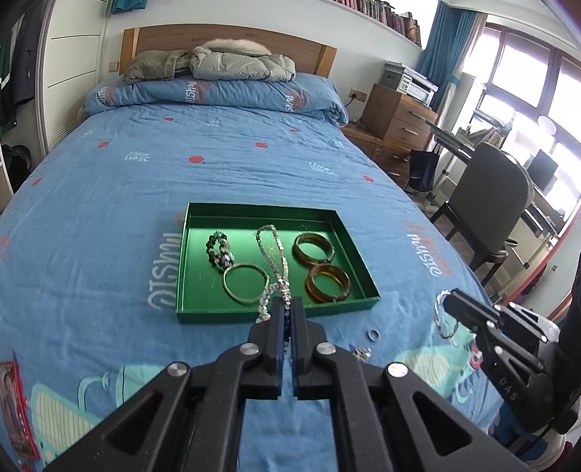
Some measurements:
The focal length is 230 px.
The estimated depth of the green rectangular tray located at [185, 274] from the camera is 0.319 metres.
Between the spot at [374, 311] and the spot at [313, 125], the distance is 1.053 metres.
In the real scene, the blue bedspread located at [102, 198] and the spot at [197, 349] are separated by 0.393 metres, point to point.
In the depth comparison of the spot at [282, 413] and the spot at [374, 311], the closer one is the spot at [282, 413].
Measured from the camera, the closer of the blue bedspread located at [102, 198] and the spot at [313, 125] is the blue bedspread located at [102, 198].
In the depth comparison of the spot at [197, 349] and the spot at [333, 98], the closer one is the spot at [197, 349].
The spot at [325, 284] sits 0.376 metres from the camera.
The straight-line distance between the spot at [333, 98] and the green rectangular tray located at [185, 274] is 1.352 metres.
